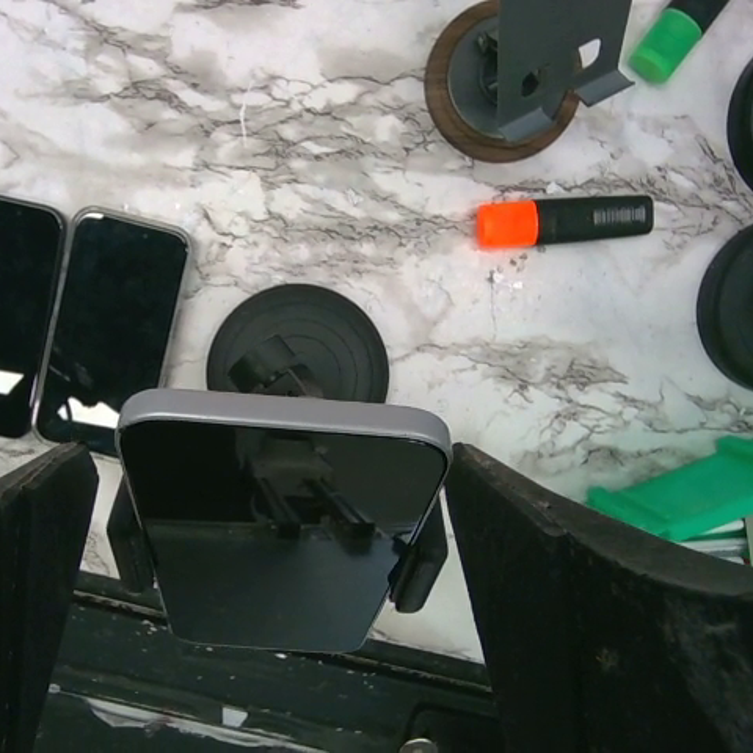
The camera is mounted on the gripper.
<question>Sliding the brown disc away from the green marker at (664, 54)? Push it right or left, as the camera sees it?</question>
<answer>left</answer>
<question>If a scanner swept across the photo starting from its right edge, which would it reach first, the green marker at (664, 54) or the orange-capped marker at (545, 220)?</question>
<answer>the green marker</answer>
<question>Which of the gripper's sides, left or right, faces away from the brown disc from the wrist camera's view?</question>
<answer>left</answer>
